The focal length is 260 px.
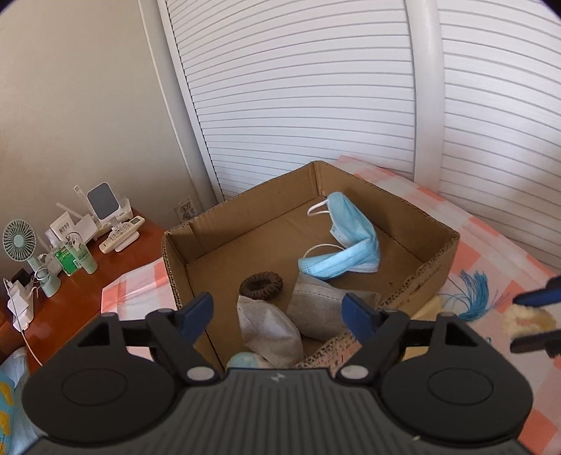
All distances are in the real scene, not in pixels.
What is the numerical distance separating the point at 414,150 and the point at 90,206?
694 millimetres

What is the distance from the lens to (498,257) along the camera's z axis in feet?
0.811

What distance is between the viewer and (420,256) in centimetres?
26.1

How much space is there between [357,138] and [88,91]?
771 mm

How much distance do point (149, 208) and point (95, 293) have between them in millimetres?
473

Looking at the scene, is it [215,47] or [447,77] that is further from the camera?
[215,47]

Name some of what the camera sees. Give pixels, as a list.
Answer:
- cardboard box (354,174)

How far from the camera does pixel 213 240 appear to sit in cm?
35.7

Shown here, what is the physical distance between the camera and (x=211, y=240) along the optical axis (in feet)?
1.170

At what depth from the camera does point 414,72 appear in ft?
0.998

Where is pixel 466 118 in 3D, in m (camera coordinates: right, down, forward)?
(0.291, -0.182, 0.294)

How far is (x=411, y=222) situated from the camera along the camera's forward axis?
10.10 inches

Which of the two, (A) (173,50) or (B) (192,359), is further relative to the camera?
(A) (173,50)

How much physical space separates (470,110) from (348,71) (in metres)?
0.236

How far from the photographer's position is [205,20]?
506 mm

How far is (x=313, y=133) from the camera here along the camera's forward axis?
56.0cm

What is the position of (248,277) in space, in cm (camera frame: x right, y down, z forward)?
(-3.2, 4.6, 28.3)

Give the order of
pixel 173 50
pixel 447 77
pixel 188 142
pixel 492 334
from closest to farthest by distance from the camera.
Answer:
1. pixel 492 334
2. pixel 447 77
3. pixel 173 50
4. pixel 188 142
